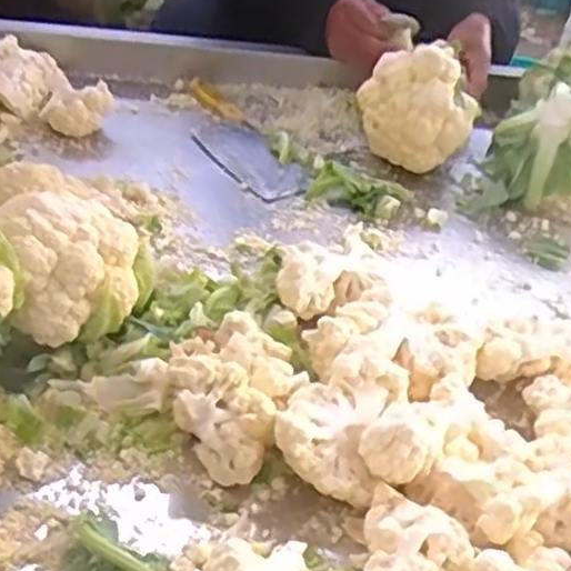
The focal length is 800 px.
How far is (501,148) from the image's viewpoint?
47.37 inches

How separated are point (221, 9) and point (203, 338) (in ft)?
3.08

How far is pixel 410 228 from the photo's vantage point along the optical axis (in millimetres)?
1129

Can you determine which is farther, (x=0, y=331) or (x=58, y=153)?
(x=58, y=153)

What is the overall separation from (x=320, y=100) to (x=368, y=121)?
0.529 feet

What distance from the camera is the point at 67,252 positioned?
0.74 m

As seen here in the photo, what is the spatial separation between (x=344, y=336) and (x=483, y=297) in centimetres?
29.9

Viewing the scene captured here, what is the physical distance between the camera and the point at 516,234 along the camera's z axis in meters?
1.18

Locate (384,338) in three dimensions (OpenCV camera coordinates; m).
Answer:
(0.101, 0.057, 0.842)

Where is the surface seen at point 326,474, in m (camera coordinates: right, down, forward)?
(0.035, 0.165, 0.688)

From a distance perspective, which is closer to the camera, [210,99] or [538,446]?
[538,446]

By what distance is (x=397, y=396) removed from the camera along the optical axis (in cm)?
75.6

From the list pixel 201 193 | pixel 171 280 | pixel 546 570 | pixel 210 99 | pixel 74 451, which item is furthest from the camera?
pixel 210 99

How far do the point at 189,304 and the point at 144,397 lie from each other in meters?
0.15

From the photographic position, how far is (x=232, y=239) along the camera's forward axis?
3.347 ft

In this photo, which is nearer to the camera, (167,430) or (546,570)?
(546,570)

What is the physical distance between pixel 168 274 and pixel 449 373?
32.0cm

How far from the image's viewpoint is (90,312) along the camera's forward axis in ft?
2.47

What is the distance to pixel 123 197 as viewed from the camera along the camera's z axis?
1.05m

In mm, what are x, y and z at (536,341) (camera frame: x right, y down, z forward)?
(264, 64, 891)

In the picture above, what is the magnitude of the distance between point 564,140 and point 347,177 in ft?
0.97

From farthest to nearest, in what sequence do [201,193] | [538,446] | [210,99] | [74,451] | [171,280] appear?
1. [210,99]
2. [201,193]
3. [171,280]
4. [538,446]
5. [74,451]

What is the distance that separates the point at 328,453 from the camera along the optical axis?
0.70 metres
